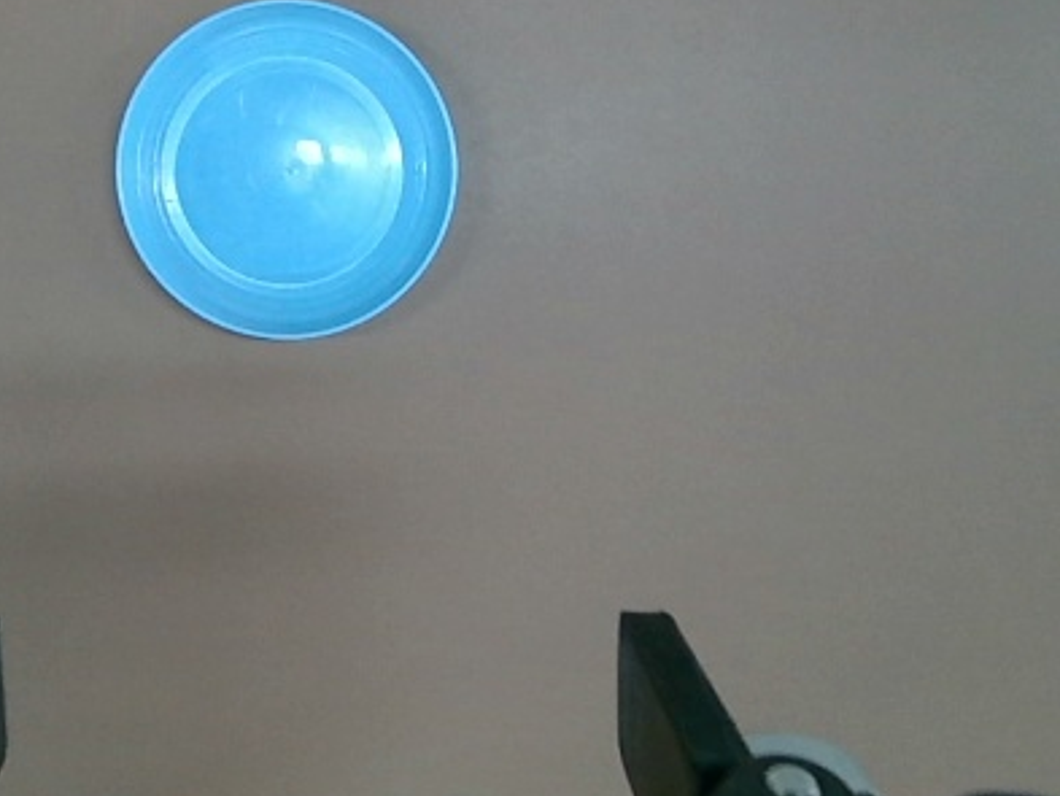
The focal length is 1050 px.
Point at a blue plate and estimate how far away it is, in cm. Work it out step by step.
Position in the image: (284, 160)
Opposite edges: (117, 169), (457, 169)
Size in the image = 457 - 117 = 340 px
Real size ≈ 19.9 cm
Depth = focal length × real size / size in the image = 1050 × 19.9 / 340 = 61.5 cm
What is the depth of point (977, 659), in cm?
64.3
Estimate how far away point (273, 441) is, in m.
0.633
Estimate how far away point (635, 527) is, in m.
0.638
